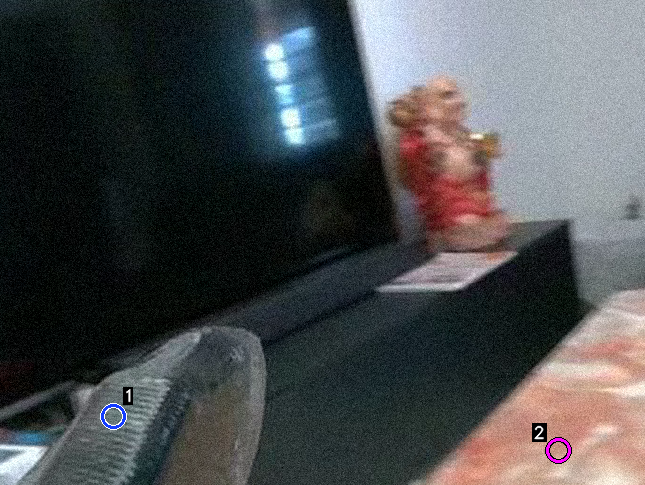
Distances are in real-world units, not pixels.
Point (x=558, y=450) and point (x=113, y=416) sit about 18 in from each other.
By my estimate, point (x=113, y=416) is 3 in from the camera.
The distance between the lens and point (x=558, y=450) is 18 in.
